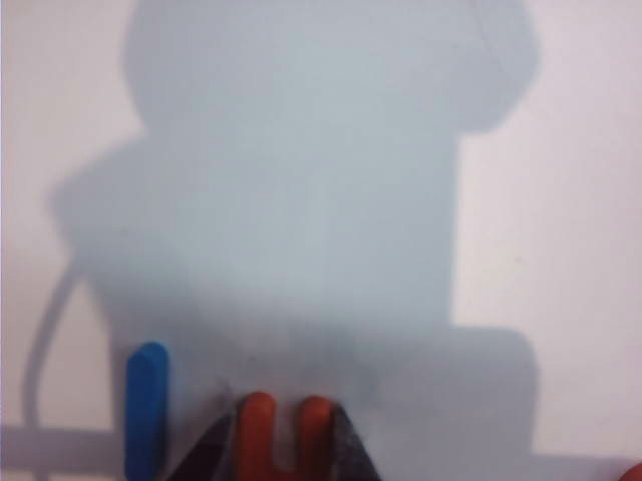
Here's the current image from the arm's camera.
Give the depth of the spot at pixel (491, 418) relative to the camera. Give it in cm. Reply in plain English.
Around 9.0cm.
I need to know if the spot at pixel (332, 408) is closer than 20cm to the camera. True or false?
true
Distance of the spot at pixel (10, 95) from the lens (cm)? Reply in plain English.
8.8cm or so.
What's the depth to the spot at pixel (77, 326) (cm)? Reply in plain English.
Maybe 9.4cm.
